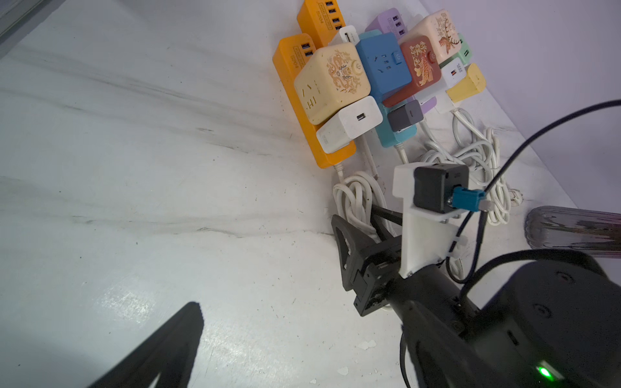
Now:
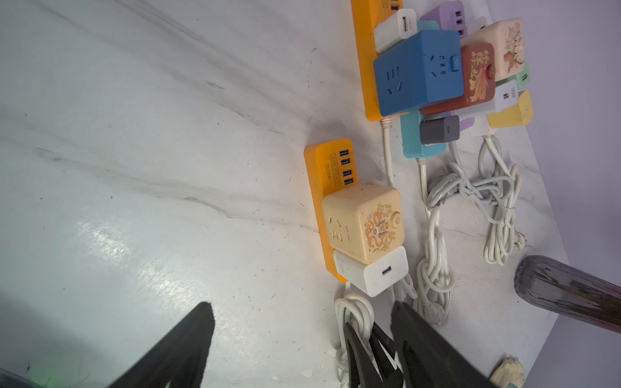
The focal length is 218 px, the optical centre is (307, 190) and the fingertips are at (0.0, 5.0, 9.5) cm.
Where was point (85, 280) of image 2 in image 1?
[126, 321]
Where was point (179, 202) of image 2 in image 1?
[194, 234]
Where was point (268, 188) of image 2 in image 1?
[267, 204]
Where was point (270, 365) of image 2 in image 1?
[305, 369]
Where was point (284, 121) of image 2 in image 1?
[269, 144]
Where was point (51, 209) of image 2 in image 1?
[90, 264]
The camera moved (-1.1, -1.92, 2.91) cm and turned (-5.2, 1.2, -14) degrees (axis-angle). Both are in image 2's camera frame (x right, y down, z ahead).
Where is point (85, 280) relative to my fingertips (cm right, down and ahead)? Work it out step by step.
In image 1: (126, 321)
Lens distortion: small, but non-square pixels can throw off triangulation
Depth by eye: about 19.0 cm
Right of the camera: about -19.4 cm
Down from the camera: about 7.4 cm
Offset = (right, down, depth) - fingertips = (-19.4, 7.4, 19.0) - (0.0, 5.0, 9.5) = (-19.4, 2.4, 9.5) cm
Between the fingers? no
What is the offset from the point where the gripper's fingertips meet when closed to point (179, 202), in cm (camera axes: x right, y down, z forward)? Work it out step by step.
In image 1: (194, 234)
Lens distortion: small, but non-square pixels can throw off triangulation
Depth by eye: about 21.3 cm
Right of the camera = (x - centre x) * depth / focal length = (179 - 307) * 21.3 / 218 = -12.5 cm
Down from the camera = (y - centre y) * depth / focal length = (202 - 190) * 21.3 / 218 = 1.2 cm
Offset = (right, down, depth) - fingertips = (-12.5, 1.2, 21.3) - (0.0, 5.0, 9.5) = (-12.5, -3.8, 11.8) cm
Between the fingers? no
